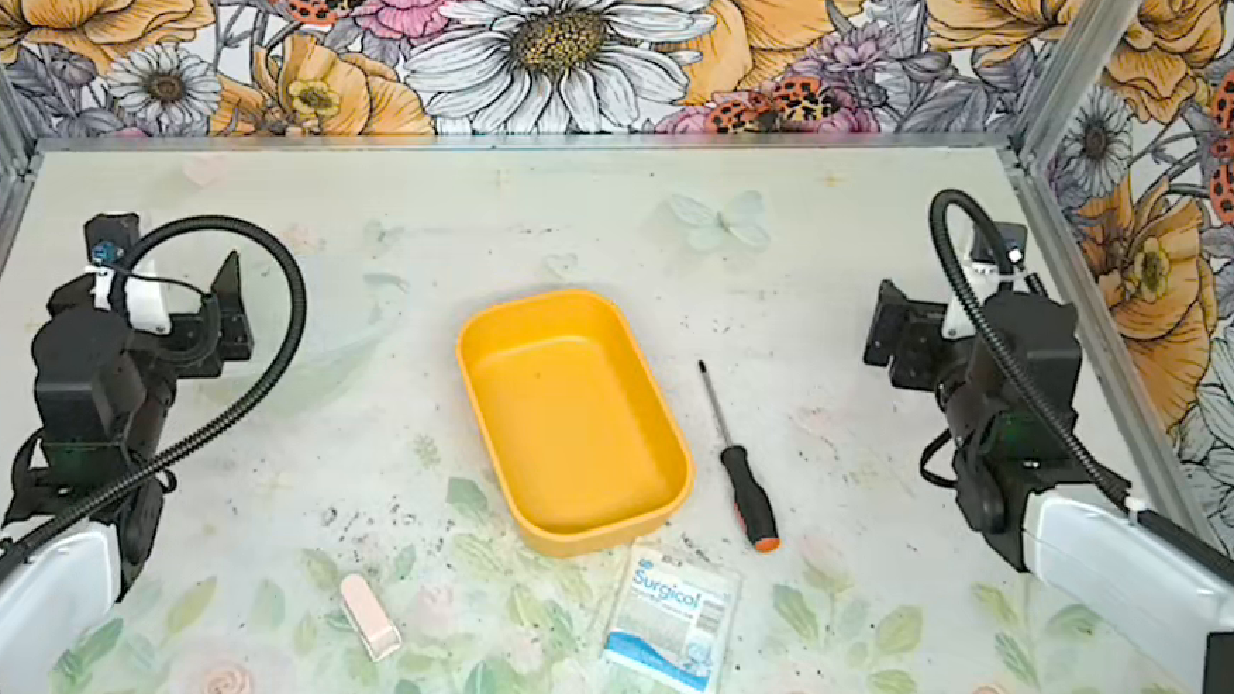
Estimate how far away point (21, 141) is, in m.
1.25
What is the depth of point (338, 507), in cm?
94.9
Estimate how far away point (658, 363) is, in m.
1.04
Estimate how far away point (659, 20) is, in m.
1.15
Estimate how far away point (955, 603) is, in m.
0.90
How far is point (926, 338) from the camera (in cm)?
81.4
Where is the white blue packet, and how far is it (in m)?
(672, 621), 0.878 m
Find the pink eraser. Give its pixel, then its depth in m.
(369, 620), 0.857 m
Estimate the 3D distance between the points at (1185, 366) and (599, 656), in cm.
63.3
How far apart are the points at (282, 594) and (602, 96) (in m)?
0.65
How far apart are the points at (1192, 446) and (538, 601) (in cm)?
64.5
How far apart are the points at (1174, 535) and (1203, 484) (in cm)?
55.0
